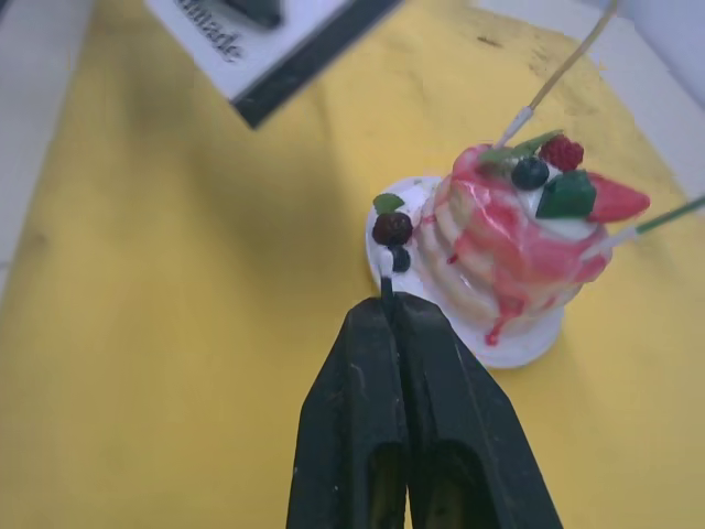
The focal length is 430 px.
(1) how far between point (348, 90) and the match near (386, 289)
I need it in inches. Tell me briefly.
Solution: 9.6 inches or so.
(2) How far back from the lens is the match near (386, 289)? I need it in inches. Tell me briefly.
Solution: Roughly 3.8 inches from the viewpoint.
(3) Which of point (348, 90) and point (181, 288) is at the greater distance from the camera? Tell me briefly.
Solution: point (348, 90)
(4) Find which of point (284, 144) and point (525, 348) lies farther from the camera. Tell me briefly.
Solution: Point (284, 144) is further.
